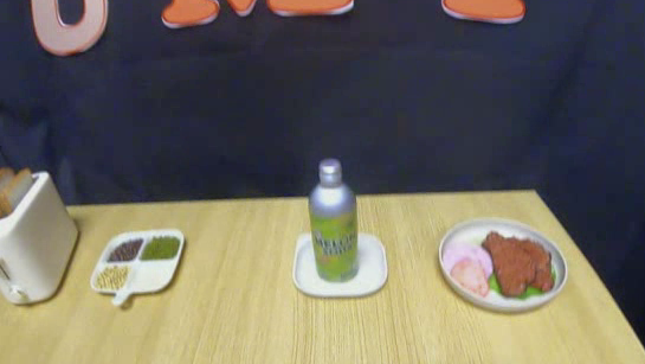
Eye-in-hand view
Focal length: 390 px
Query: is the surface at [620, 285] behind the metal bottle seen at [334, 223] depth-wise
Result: Yes.
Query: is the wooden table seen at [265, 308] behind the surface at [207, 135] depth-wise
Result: No.
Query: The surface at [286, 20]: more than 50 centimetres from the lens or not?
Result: Yes.
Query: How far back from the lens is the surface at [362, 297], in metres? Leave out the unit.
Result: 0.519
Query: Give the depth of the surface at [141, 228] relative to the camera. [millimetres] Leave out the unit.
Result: 727
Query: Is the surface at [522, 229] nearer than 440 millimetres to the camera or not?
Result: No.
